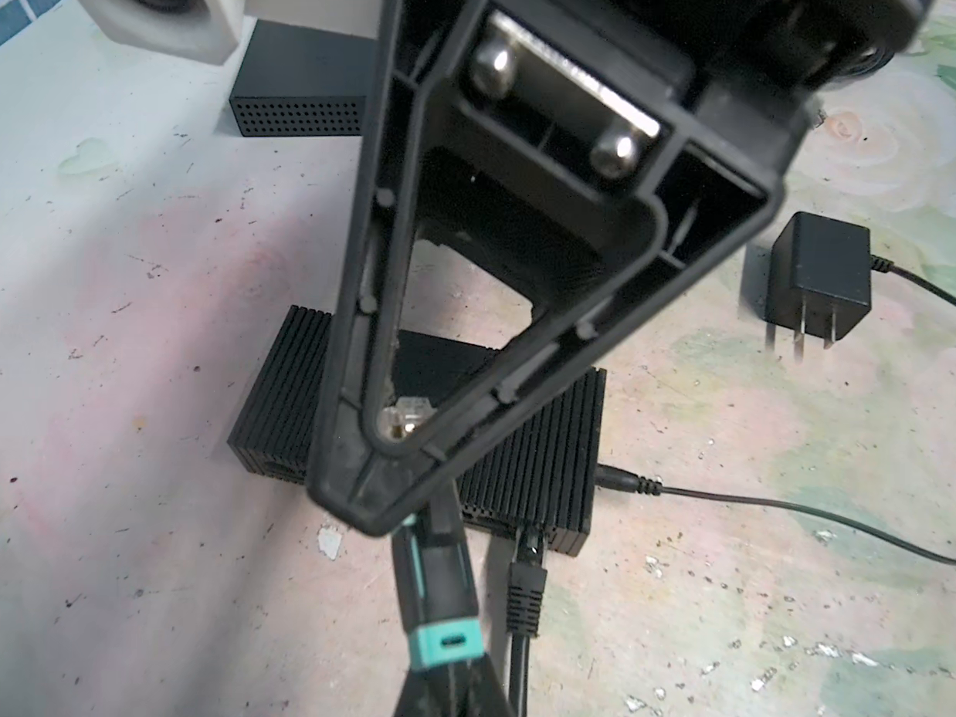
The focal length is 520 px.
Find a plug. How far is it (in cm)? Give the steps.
Pixel: (819, 255)
Opposite edges: (806, 333), (836, 220)
Size in the image = √((836 - 806)² + (333 - 220)²) = 117 px
True size ≈ 5.6 cm
Depth = focal length · true size / size in the image = 520 · 5.6 / 117 = 24.9 cm
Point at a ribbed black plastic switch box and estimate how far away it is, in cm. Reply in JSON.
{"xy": [531, 483], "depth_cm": 18.9}
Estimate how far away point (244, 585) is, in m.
0.20
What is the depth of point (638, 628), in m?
0.19
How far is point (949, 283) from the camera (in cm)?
26.5
